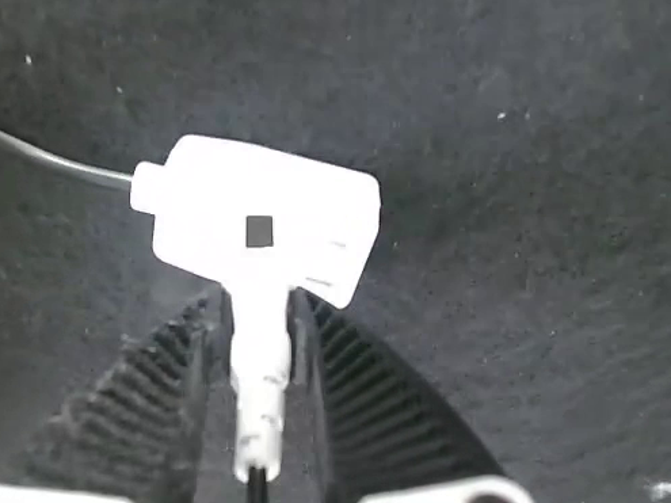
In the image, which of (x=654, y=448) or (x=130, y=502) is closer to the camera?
(x=130, y=502)

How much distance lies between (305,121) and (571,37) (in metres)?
0.056

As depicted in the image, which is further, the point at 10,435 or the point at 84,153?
the point at 10,435

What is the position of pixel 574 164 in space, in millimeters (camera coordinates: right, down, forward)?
(53, -19, 141)

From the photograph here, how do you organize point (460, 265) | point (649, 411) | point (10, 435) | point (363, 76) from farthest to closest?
point (10, 435) > point (649, 411) > point (460, 265) > point (363, 76)

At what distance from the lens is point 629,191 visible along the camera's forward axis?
14.5 cm

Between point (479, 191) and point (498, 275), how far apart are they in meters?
0.027

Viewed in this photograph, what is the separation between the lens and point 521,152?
0.458 ft

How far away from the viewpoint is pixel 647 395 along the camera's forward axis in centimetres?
18.7

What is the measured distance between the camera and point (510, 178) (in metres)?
0.144

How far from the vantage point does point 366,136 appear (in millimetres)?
138

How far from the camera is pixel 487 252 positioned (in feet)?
0.515

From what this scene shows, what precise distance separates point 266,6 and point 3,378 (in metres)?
0.150

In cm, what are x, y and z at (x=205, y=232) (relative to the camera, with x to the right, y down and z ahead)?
(-2.9, -0.4, 13.6)

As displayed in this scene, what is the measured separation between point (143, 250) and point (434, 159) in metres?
0.079

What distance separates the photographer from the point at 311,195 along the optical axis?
5.35 inches

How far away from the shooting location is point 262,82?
5.14 inches

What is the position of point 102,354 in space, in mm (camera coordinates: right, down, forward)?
(-71, 32, 186)

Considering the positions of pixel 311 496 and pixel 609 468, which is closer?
pixel 609 468

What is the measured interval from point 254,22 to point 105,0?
0.100 ft

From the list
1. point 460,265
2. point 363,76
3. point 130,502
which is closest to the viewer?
point 130,502

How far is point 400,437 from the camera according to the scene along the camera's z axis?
0.092 meters

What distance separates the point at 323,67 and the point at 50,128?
6.5 centimetres
